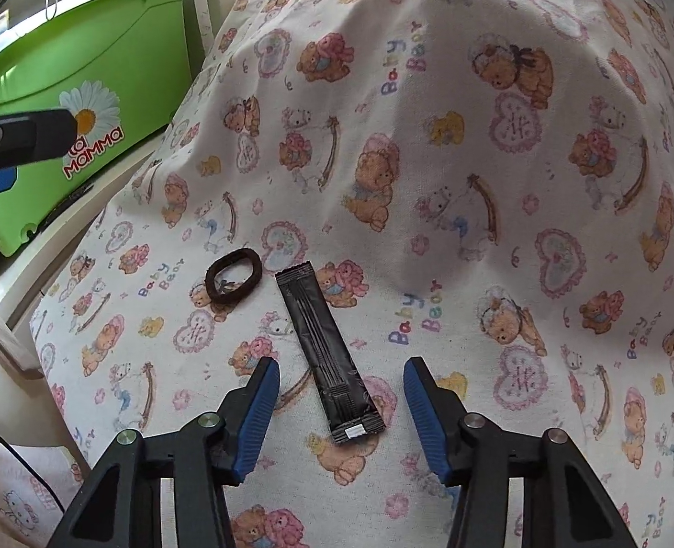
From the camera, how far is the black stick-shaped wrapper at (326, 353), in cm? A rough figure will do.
Looks like 13 centimetres.
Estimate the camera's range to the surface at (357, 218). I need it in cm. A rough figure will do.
Close to 15 centimetres.
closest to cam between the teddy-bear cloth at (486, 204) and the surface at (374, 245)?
That's the teddy-bear cloth at (486, 204).
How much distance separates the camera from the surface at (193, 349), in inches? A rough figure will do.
The surface at (193, 349) sits about 6 inches away.
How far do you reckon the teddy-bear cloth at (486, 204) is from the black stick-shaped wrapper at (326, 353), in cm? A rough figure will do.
That's roughly 10 centimetres.
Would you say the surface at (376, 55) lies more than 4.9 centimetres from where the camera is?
yes
